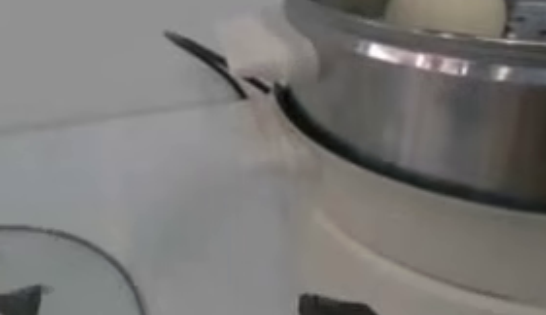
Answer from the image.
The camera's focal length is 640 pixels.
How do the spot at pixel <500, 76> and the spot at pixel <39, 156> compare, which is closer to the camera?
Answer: The closer one is the spot at pixel <500, 76>.
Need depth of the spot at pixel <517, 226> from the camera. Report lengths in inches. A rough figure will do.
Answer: Close to 12in.
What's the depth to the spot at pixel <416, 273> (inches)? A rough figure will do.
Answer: 14in from the camera.
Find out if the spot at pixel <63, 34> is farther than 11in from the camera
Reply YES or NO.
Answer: YES
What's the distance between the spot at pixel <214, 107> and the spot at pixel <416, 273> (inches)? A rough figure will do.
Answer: ~16in
